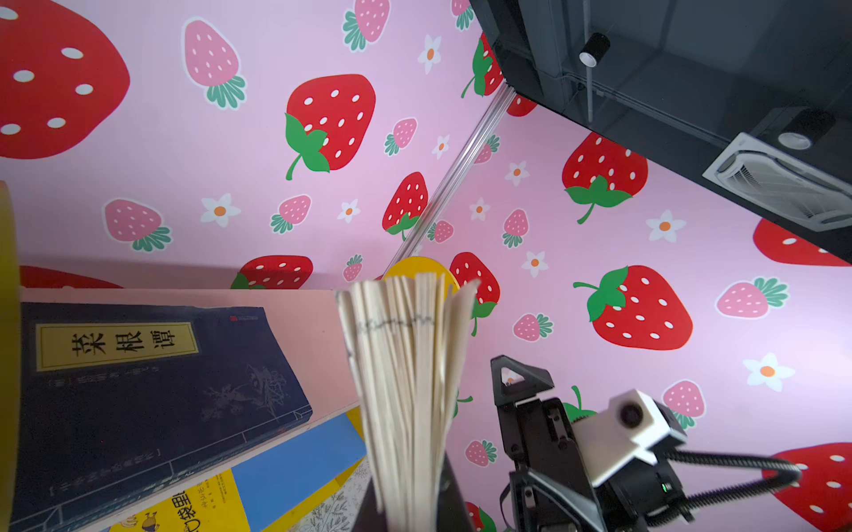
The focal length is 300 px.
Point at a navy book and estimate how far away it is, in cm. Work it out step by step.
Location: (155, 390)
Edges: (160, 489), (163, 306)
Span in the image = sqrt((163 - 160)**2 + (489 - 306)**2) = 183 px
True span ~ 13.2 cm
Depth = focal length * true span / span in the image = 300 * 13.2 / 183 = 21.6 cm
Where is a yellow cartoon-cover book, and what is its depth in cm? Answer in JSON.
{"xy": [205, 508], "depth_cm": 38.5}
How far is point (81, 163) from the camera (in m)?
0.37
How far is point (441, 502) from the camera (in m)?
0.06
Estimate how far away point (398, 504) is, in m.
0.07
